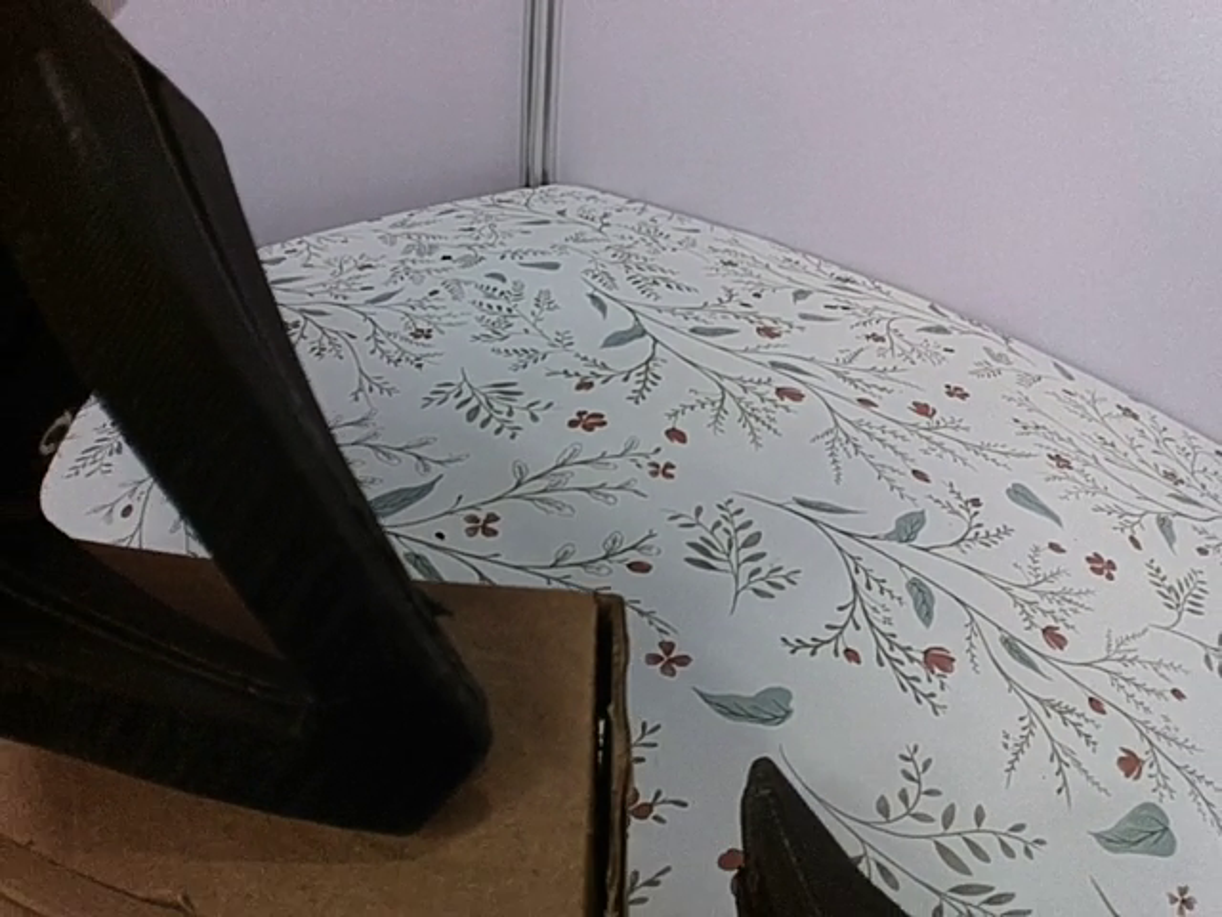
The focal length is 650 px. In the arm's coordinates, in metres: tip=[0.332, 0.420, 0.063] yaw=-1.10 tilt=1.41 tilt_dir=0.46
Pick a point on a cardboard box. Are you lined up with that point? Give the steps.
Cardboard box: pixel (260, 868)
Going straight down, the gripper lands at: (607, 894)
Offset right in the image ≈ -0.037 m
Offset up in the image ≈ -0.031 m (measured parallel to the ground, though from here the point appears above the landing spot)
Image right, in the arm's axes = (cos(yaw), sin(yaw)) = (cos(-1.10), sin(-1.10)) = (0.454, -0.891)
Image up, in the arm's axes = (-sin(yaw), cos(yaw)) = (0.891, 0.454)
Move = offset right × image right + offset up × image up = -0.037 × (0.454, -0.891) + (-0.031) × (0.891, 0.454) = (-0.044, 0.019) m
Goal = tip + move = (0.332, 0.420) + (-0.044, 0.019) = (0.288, 0.439) m
Length of the move = √((-0.044)² + 0.019²) = 0.048 m
Lined up (within 0.02 m)? 0.048 ≥ 0.02, so no
